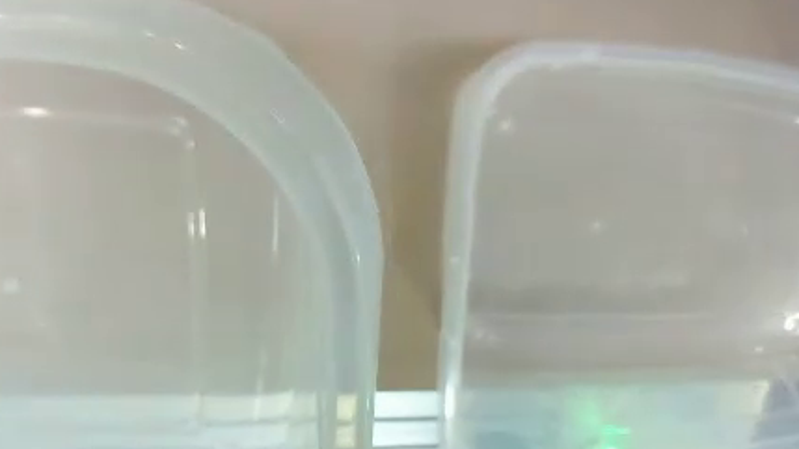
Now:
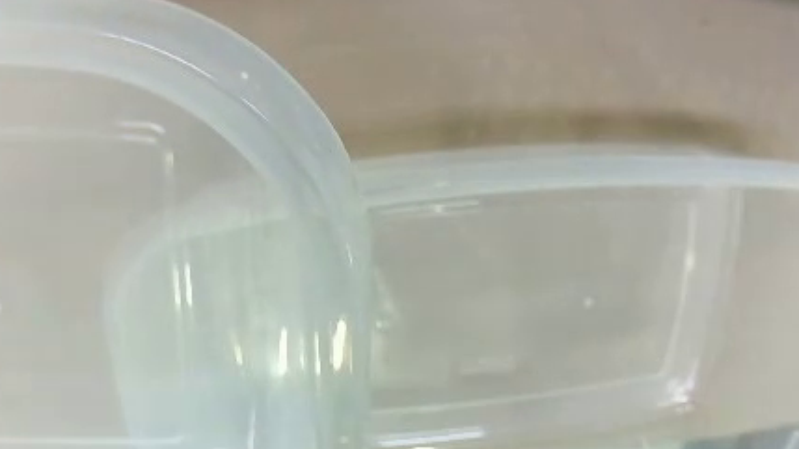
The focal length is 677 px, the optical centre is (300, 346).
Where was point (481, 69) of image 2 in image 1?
[685, 19]
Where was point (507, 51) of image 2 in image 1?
[703, 9]
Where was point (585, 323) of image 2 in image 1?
[735, 246]
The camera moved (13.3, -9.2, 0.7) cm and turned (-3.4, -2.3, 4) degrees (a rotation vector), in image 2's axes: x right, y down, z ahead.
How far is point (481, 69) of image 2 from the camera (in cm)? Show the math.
Same point in image 1: (685, 19)
Lens distortion: too large to triangulate
Depth ≈ 27.8 cm
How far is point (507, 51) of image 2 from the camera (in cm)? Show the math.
Same point in image 1: (703, 9)
Lens distortion: too large to triangulate
Depth ≈ 27.3 cm
